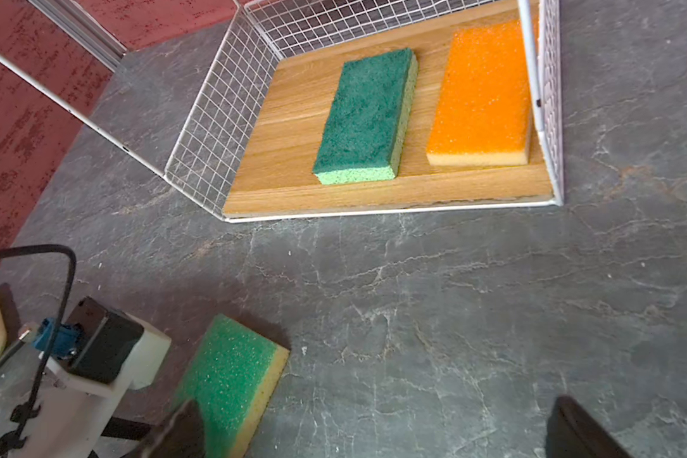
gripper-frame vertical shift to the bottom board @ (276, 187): down by 9.0 cm
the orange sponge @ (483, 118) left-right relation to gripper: right
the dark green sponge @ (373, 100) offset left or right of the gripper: right by 0.8 cm
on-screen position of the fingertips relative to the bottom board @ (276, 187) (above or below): below
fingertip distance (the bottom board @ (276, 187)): 30.8 cm
